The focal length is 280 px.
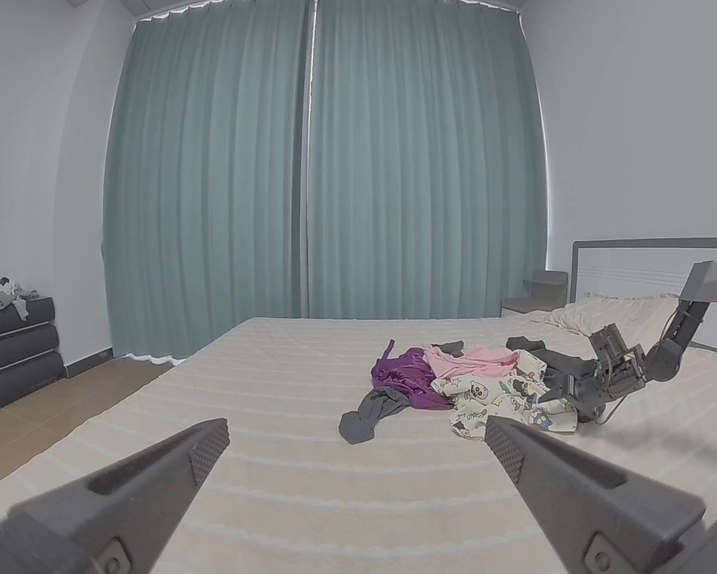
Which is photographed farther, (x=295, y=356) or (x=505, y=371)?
(x=295, y=356)

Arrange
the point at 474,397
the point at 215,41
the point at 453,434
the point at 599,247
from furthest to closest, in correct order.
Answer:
the point at 215,41, the point at 599,247, the point at 474,397, the point at 453,434

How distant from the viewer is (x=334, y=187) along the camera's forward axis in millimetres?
1709

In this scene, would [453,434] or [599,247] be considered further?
[599,247]

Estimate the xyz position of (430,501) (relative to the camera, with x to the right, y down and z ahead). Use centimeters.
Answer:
(10.2, 30.3, 33.3)

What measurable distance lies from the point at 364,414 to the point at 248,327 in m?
0.94

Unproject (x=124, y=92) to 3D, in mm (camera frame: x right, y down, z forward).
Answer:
(-1856, -1536, 1521)

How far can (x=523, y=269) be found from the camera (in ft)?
6.17

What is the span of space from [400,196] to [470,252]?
0.60 meters

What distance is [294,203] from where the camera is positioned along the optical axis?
5.611ft

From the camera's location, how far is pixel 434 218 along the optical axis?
1770mm

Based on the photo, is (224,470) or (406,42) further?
(406,42)

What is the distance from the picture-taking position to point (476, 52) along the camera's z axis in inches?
63.97

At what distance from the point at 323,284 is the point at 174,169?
1.33 m

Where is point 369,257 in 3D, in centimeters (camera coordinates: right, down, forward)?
(7.2, -18.9, 177.7)

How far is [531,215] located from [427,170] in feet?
2.76

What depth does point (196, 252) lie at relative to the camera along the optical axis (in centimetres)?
173.7

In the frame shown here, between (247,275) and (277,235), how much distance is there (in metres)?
0.33

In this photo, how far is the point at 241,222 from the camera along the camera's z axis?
1.72 metres

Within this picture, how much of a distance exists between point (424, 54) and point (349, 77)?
1.933 ft

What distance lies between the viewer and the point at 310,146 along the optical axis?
1.66 meters

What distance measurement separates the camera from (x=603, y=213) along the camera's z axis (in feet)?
4.16

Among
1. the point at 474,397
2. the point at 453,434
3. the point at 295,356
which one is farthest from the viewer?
the point at 295,356
